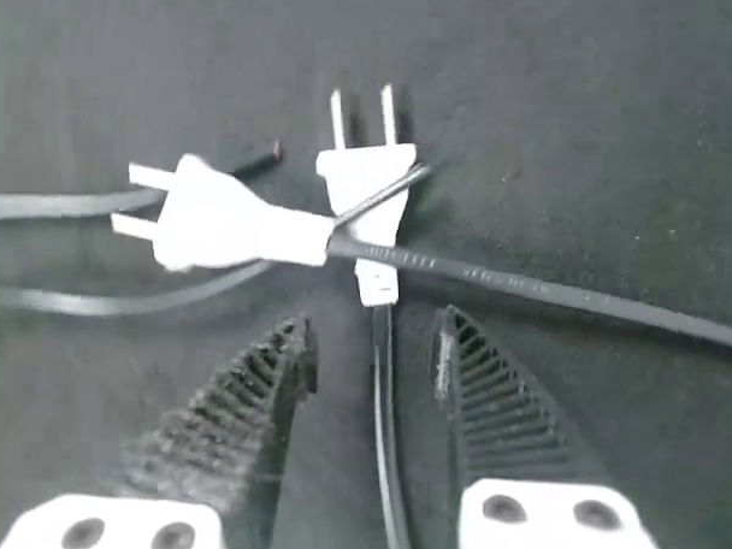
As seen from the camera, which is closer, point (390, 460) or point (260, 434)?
point (260, 434)

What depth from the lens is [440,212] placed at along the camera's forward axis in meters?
0.141

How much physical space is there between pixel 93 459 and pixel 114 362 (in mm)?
26

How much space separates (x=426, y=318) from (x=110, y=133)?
98 millimetres

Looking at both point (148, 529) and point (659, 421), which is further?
point (659, 421)

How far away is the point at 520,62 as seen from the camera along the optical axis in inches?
5.52

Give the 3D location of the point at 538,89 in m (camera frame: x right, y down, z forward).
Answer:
(0.044, -0.047, 0.140)

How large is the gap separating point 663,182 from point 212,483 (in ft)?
0.409

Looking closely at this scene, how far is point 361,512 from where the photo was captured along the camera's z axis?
14.2 centimetres

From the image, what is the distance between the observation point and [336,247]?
13.5 centimetres

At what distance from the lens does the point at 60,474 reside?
148mm

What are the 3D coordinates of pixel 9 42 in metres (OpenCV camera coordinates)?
(-0.099, -0.064, 0.149)

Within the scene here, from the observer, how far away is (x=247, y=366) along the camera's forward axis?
0.355ft

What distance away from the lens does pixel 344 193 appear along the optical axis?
0.137 meters

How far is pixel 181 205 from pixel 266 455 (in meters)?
0.067

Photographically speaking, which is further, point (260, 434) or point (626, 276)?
point (626, 276)

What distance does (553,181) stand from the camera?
0.457 feet
